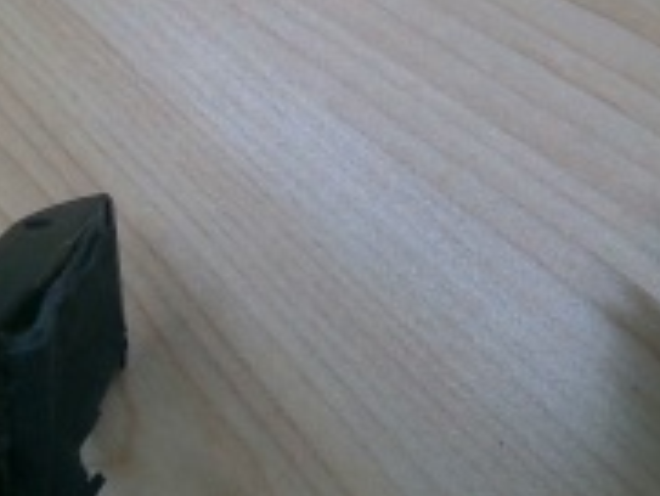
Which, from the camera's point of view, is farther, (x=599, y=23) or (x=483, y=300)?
(x=599, y=23)

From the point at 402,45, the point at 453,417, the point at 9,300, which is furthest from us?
the point at 402,45

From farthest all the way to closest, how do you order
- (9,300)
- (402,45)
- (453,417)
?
1. (402,45)
2. (453,417)
3. (9,300)

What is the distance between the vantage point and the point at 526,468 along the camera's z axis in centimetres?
10.0

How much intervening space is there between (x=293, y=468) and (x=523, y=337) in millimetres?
34

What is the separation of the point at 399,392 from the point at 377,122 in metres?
0.041

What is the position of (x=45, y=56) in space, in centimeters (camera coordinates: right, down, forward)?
(-4.6, -3.1, 12.6)

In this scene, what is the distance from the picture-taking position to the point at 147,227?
113mm

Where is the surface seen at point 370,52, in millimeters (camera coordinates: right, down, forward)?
(6, -32, 126)

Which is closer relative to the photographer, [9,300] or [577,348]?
[9,300]

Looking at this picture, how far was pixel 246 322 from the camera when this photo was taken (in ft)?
0.351

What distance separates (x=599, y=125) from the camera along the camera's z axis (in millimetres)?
120

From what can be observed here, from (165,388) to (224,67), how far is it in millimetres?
52

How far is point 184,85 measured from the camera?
123mm

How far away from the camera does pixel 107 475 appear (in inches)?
3.90

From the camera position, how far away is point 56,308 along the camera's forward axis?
7.0 centimetres

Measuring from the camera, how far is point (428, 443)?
0.101m

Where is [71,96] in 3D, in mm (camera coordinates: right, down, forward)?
(-40, -24, 122)

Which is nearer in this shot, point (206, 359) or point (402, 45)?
point (206, 359)

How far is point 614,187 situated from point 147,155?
6.9 centimetres

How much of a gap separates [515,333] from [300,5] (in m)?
0.064

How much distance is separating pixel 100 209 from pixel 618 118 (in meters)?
0.079

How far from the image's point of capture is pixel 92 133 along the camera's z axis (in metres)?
0.120
